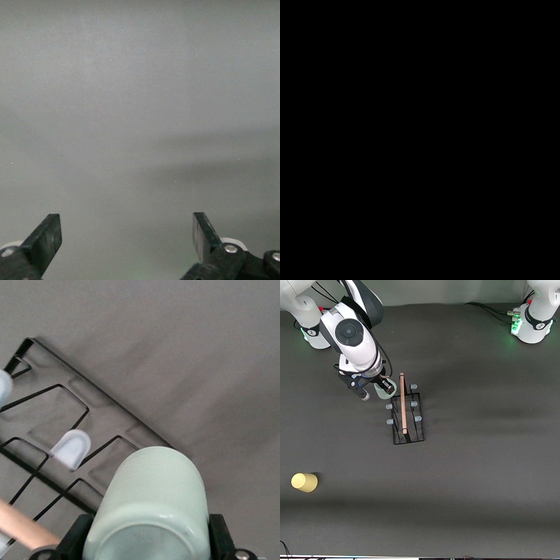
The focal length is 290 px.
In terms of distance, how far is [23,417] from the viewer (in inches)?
13.68

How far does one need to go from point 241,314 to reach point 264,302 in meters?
0.03

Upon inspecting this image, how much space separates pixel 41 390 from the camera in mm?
340

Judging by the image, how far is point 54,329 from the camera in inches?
12.81

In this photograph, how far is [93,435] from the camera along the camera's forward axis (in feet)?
1.15

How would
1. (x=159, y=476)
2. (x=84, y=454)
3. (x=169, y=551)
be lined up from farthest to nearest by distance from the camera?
(x=84, y=454) → (x=159, y=476) → (x=169, y=551)

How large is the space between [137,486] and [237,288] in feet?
0.87

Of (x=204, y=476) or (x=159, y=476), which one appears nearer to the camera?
(x=159, y=476)

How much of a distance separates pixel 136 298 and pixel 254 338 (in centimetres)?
14.0

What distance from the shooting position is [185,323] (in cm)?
32.0

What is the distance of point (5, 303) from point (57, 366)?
0.08m

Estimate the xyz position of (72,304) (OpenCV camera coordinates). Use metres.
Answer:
(-0.071, -0.124, 0.319)

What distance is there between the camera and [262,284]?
30.9 centimetres

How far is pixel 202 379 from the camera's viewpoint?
332 mm

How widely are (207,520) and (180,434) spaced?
0.679 ft

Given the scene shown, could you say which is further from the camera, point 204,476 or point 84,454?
point 204,476

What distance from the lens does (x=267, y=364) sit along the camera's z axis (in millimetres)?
326

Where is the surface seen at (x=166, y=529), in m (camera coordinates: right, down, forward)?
(0.011, 0.046, 0.120)

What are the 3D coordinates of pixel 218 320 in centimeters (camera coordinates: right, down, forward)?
(8.7, -11.0, 31.8)

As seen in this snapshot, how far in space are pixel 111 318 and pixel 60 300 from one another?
57 millimetres

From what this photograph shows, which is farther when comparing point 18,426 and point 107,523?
point 18,426

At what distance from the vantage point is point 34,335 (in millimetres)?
327

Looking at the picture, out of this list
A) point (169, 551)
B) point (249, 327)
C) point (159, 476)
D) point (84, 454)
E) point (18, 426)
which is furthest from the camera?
point (18, 426)
